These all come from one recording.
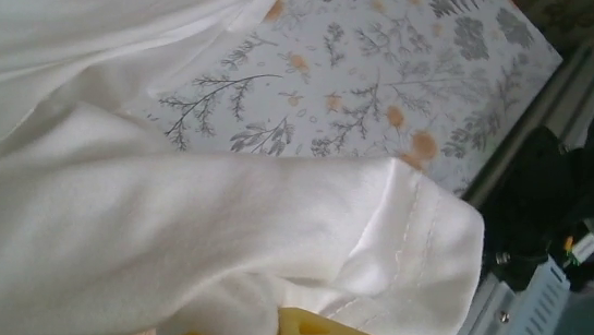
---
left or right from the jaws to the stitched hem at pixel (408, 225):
right
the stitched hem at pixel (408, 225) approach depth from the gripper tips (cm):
3.5
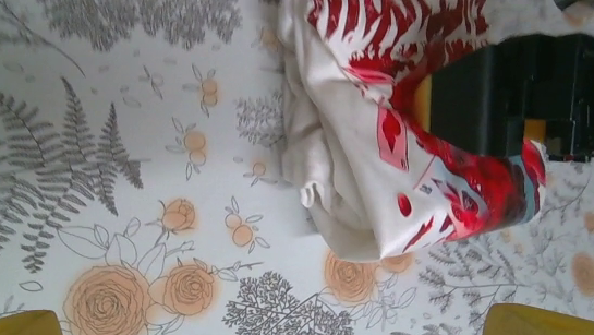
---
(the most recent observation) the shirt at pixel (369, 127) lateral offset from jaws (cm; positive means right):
5.8
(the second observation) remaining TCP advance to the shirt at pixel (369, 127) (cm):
16.0
